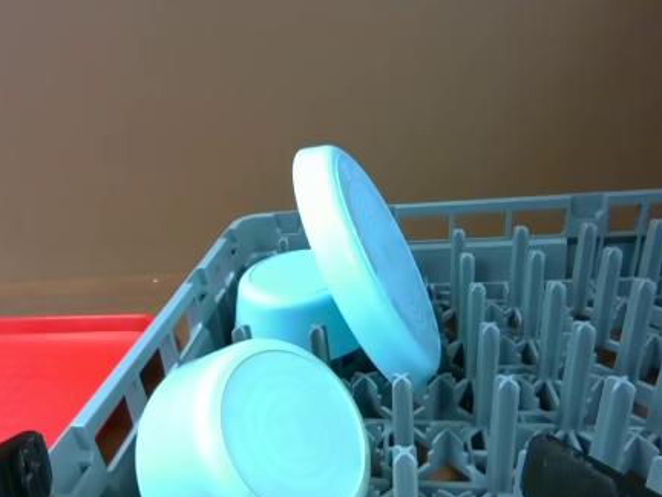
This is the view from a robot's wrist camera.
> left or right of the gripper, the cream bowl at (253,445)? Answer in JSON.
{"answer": "left"}
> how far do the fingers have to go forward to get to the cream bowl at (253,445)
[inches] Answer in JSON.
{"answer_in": 3.6}
